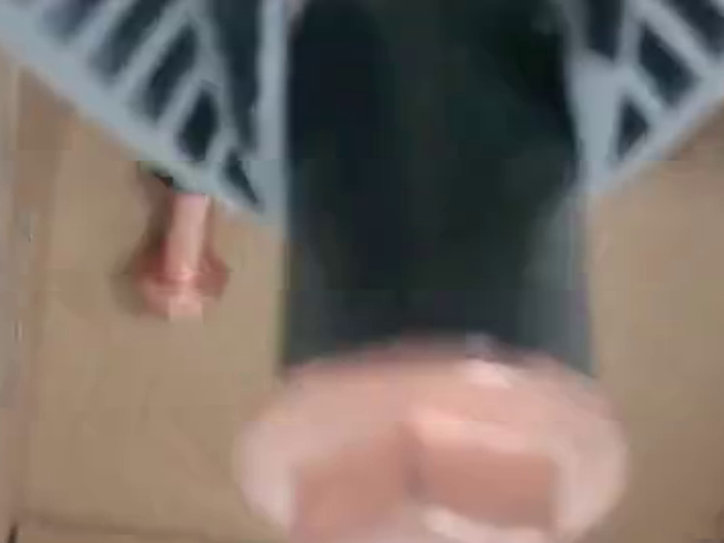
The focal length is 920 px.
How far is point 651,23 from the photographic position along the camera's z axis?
0.103 meters

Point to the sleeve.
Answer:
(434,257)

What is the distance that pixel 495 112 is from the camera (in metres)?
0.107

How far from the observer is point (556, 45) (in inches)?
4.57

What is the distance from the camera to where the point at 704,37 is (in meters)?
0.102

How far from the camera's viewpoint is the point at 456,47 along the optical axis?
11.1cm
